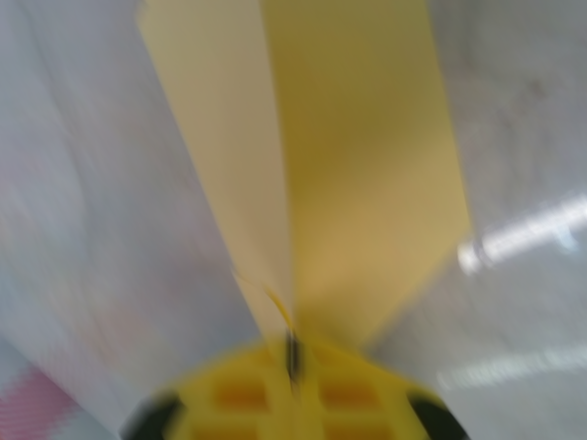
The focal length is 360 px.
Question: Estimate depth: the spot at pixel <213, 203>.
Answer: about 15.7cm

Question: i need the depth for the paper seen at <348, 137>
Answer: about 10.4cm

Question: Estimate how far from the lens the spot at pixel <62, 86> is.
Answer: about 16.2cm

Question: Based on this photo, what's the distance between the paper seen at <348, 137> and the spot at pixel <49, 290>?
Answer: about 32.1cm

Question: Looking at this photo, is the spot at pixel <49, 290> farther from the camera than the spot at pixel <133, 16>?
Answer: yes

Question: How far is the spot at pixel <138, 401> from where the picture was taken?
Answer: about 37.8cm

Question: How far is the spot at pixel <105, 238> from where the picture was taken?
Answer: about 22.0cm

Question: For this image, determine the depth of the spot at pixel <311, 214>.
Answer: about 11.9cm

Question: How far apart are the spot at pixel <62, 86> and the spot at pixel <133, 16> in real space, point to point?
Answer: about 6.1cm

